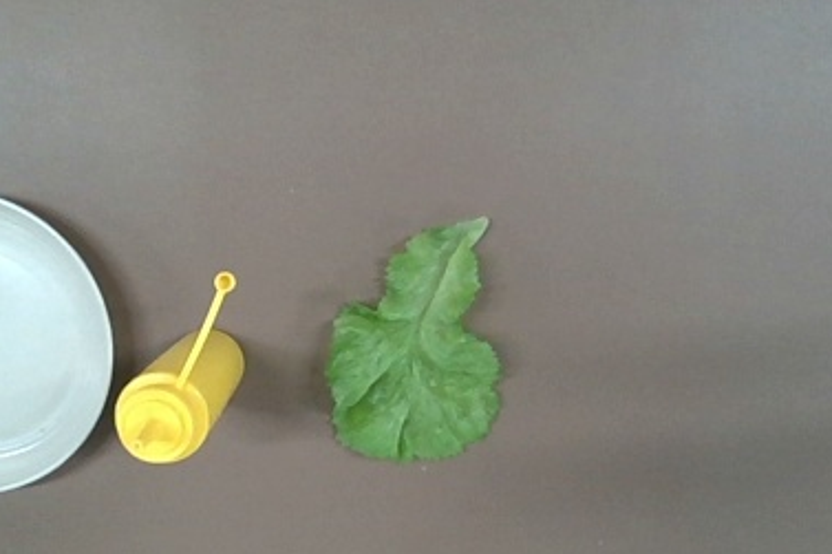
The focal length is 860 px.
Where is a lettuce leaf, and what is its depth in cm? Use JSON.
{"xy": [411, 380], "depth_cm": 55.4}
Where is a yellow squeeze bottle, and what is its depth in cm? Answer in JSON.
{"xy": [171, 405], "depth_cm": 41.6}
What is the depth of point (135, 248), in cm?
55.5
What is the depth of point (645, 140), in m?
0.54
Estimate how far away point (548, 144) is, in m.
0.54
